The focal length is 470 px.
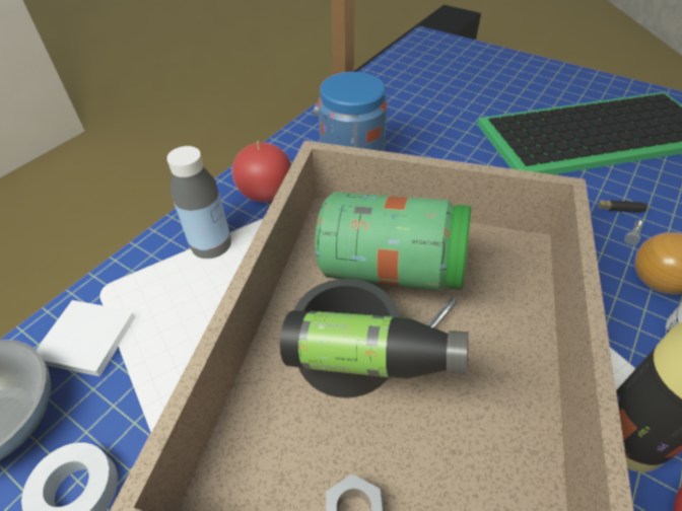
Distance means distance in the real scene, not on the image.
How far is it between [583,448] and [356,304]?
0.692 ft

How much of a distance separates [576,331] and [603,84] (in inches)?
21.70

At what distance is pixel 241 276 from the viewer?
1.322 feet

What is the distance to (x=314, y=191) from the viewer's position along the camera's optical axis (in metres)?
0.567

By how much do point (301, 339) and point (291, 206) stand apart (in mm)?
187

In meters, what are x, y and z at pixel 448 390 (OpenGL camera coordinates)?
(0.092, -0.116, -0.408)

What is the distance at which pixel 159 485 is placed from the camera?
311 millimetres

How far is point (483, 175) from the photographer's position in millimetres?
497

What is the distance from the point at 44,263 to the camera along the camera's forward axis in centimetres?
176.7

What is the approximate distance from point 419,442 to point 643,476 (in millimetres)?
171

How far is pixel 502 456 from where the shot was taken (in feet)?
1.214

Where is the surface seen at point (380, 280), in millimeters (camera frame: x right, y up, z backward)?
(35, -22, -421)

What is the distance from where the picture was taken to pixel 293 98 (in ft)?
8.350

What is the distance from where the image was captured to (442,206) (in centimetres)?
40.2

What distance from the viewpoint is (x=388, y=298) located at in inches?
16.34

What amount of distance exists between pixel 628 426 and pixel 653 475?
0.062 metres

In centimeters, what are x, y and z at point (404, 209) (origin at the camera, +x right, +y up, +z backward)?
(5.4, 3.9, -40.4)

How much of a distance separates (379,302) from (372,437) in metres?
0.112
